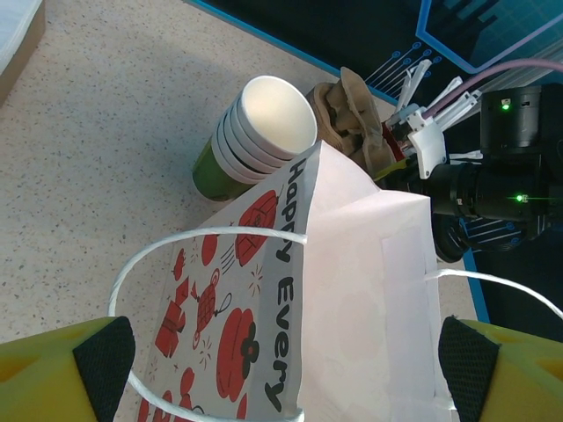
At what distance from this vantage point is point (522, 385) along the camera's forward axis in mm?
63

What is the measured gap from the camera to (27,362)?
7.0 centimetres

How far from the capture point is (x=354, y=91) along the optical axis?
1.628ft

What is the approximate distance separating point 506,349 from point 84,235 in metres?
0.383

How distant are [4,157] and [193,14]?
0.369 m

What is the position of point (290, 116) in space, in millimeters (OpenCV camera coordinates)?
(10, -99, 361)

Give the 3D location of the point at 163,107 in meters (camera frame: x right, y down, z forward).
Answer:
(-0.161, -0.140, 0.463)

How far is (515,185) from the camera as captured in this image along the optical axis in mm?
311

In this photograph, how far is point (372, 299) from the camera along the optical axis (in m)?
0.265

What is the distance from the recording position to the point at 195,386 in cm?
24.3

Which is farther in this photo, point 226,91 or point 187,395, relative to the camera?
point 226,91

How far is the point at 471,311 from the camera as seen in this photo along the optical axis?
28.32 inches

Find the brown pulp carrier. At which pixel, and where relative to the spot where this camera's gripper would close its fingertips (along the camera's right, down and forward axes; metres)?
(352, 114), offset (0.097, -0.168, 0.384)

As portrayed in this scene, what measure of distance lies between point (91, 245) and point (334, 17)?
577 millimetres

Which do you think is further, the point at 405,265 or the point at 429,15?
the point at 429,15

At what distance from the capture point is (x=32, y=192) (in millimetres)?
344

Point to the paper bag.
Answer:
(352, 290)

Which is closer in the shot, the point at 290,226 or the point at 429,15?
the point at 290,226

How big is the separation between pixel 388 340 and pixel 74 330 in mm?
221
